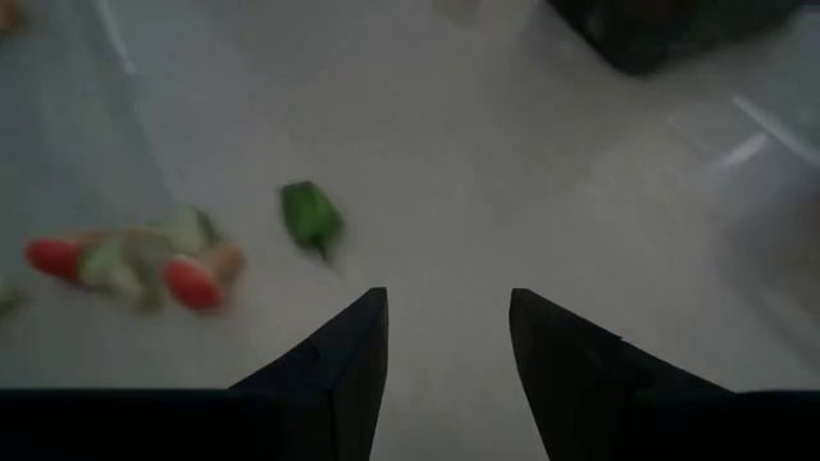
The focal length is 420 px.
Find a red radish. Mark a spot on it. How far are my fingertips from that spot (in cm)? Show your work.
Where the fingertips would meet: pixel (453, 304), depth ≈ 10.9 cm
Red radish: pixel (197, 277), depth ≈ 19.1 cm
Forward = object depth - fingertip depth = 19.1 - 10.9 = 8.2 cm
Right of the fingertips ≈ -11.0 cm
Down from the fingertips ≈ 0.2 cm
Total distance = √(forward² + right² + down²) = √(8.2² + (-11.0)² + 0.2²) = 13.7 cm
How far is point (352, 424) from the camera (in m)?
0.070
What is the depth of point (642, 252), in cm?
21.4
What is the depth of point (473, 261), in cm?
21.3
